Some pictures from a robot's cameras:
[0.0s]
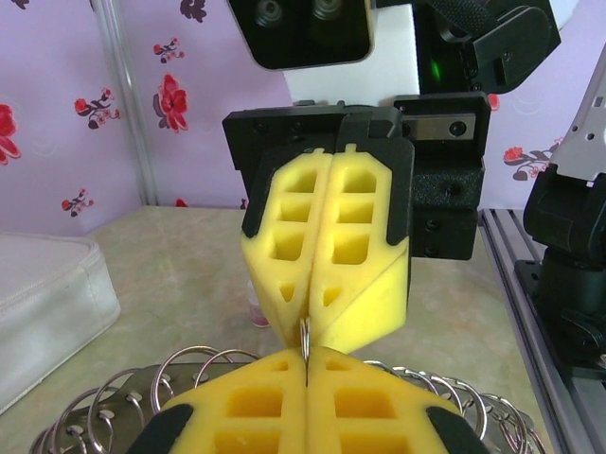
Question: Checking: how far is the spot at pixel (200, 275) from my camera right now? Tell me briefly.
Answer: 53.2 centimeters.

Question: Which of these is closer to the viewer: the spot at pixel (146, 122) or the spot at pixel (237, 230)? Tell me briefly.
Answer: The spot at pixel (237, 230).

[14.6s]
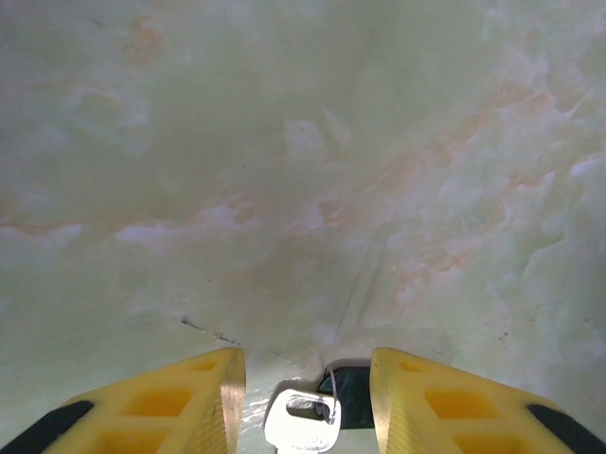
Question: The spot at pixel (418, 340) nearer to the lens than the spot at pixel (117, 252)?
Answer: no

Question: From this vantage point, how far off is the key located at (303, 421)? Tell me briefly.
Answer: Roughly 12.4 centimeters.

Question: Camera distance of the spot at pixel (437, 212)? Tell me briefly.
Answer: Around 13.9 centimeters.

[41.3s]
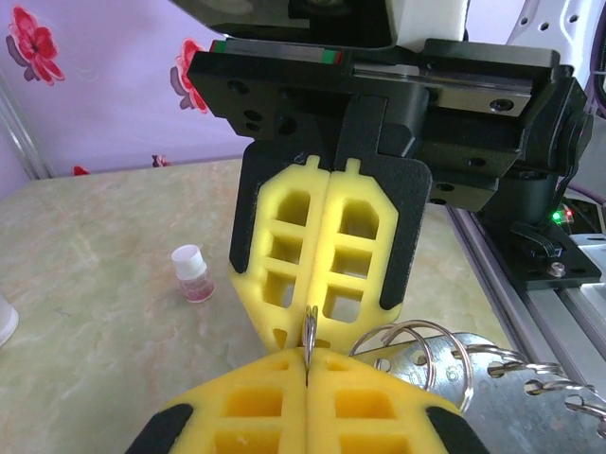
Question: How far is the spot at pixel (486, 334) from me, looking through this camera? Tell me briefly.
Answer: Close to 28.2 centimeters.

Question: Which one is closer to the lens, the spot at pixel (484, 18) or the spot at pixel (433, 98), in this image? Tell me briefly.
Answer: The closer one is the spot at pixel (433, 98).

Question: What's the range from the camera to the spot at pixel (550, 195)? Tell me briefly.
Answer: About 34.0 centimeters from the camera.

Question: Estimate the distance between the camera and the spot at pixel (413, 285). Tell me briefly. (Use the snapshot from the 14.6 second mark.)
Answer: Approximately 13.7 centimeters.

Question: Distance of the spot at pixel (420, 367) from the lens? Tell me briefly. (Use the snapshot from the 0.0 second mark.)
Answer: The spot at pixel (420, 367) sits about 34.2 centimeters away.

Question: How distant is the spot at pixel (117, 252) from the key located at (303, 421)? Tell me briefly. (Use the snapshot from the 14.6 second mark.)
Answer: Around 8.1 centimeters.

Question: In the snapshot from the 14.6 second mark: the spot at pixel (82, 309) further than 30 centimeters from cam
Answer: no

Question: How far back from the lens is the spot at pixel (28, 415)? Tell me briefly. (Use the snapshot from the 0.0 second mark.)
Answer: Estimated at 32.0 centimeters.

